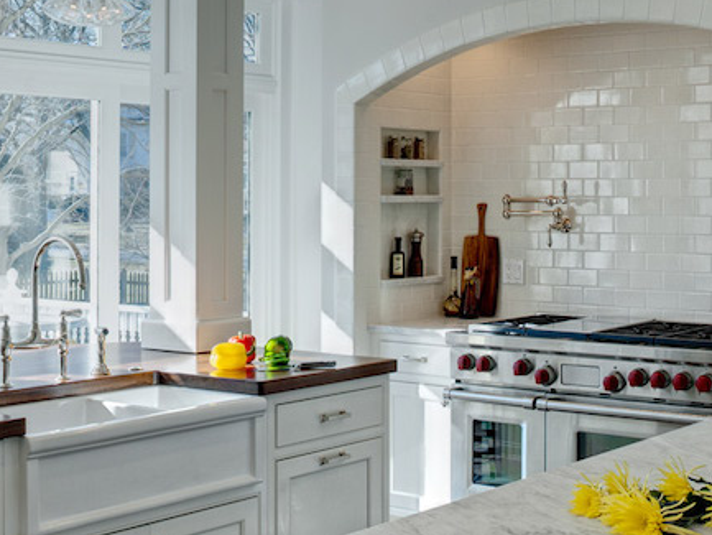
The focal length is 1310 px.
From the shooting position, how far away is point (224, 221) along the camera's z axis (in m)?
4.87

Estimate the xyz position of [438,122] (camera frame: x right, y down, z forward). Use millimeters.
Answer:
(412, -715, 6502)

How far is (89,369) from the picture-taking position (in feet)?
14.2

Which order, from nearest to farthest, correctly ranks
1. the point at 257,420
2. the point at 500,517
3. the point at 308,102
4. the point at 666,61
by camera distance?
1. the point at 500,517
2. the point at 257,420
3. the point at 666,61
4. the point at 308,102

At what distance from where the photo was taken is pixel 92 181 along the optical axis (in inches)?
266

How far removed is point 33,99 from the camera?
6528 mm

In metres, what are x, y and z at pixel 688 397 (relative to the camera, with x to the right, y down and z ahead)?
(1.27, 0.49, 4.88)

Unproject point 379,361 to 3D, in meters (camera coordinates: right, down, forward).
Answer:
(0.08, 0.33, 4.54)

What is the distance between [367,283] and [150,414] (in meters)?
2.21

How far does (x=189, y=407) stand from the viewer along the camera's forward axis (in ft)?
12.9

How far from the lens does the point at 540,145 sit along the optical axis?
20.5 feet

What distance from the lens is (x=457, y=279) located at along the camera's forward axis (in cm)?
650

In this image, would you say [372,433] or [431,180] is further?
[431,180]

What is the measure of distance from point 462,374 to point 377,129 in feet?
4.17

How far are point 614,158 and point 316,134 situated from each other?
207cm

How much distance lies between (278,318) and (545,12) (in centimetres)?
286

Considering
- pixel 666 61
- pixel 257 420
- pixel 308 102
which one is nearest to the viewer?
pixel 257 420

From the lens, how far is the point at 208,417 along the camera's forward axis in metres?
3.85

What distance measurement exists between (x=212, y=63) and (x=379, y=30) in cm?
139

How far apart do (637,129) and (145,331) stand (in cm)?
243

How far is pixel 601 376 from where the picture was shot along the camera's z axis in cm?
515

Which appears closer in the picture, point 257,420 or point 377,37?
point 257,420

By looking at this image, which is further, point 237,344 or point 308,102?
point 308,102
